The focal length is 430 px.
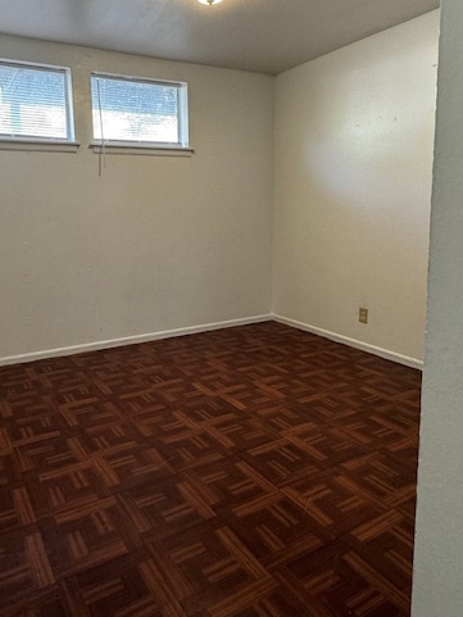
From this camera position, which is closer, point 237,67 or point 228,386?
point 228,386

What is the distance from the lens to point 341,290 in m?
3.85

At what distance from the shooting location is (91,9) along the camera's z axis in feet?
7.88

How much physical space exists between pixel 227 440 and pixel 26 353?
1.84m

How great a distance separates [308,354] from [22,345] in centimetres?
226

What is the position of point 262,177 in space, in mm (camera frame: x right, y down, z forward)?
(277, -1314, 4212)

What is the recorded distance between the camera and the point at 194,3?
2.43 meters

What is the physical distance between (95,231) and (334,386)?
6.98ft

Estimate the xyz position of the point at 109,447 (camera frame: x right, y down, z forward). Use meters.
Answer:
(-0.63, 0.69, 2.21)

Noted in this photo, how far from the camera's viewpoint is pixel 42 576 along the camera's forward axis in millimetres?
1478

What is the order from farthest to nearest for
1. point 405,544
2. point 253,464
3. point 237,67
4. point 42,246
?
1. point 237,67
2. point 42,246
3. point 253,464
4. point 405,544

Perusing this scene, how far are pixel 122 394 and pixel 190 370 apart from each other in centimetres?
60

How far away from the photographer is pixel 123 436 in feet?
7.59

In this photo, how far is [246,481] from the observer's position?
2.01m

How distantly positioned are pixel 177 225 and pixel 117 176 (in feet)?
2.29

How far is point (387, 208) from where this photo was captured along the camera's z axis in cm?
337

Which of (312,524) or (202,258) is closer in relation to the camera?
(312,524)

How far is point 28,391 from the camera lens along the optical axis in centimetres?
275

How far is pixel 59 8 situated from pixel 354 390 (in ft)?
10.0

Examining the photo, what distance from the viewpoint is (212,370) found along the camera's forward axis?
3.25 metres

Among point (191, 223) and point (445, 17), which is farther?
point (191, 223)

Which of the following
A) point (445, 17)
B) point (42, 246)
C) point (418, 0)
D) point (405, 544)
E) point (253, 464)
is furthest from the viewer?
point (42, 246)

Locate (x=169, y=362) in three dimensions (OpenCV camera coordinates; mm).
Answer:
(-500, 393, 3361)
